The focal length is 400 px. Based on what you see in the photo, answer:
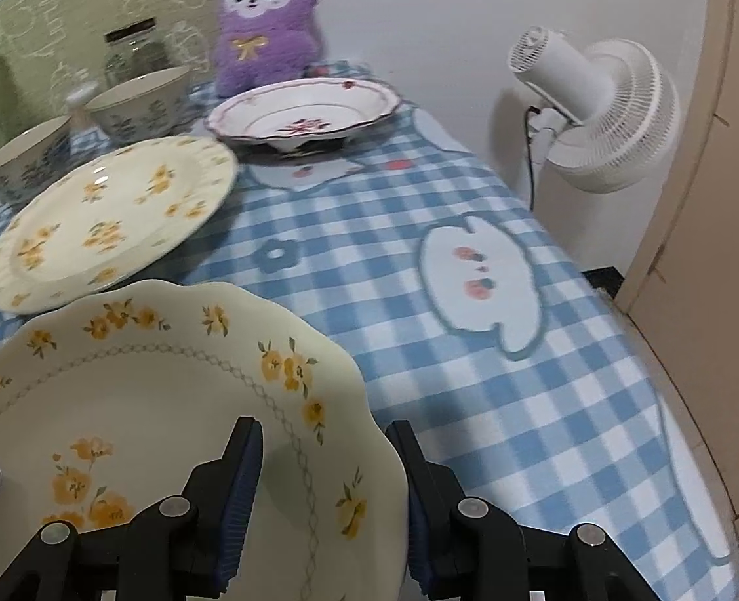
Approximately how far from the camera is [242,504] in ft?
0.258

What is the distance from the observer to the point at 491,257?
230 mm

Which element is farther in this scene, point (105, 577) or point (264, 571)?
point (264, 571)

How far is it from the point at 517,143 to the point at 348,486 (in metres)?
0.831

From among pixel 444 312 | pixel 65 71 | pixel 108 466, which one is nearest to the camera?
pixel 108 466

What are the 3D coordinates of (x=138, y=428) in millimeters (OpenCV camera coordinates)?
(-87, 48, 129)

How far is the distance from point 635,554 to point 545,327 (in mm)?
121

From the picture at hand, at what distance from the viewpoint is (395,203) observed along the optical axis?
0.886 ft

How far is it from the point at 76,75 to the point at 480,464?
2.299ft

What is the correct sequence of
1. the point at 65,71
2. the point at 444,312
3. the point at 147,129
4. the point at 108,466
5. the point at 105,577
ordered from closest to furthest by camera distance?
1. the point at 105,577
2. the point at 108,466
3. the point at 444,312
4. the point at 147,129
5. the point at 65,71

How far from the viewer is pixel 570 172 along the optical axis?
1.852ft

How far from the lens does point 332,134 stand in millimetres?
296

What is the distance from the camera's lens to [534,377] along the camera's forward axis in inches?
6.88

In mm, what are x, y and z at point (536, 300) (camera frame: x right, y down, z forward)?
(91, -1, 207)

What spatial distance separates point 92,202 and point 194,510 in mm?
318

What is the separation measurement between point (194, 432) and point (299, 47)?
0.479 metres

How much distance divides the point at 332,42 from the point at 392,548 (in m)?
0.654

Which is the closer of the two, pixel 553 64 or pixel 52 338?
pixel 52 338

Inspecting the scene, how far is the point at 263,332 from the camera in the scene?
13.5 cm

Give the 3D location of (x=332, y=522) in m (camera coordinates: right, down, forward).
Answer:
(-0.008, 0.057, 0.093)

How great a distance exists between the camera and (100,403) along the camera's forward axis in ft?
0.441

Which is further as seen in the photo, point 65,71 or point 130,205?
point 65,71

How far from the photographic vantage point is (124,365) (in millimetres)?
144
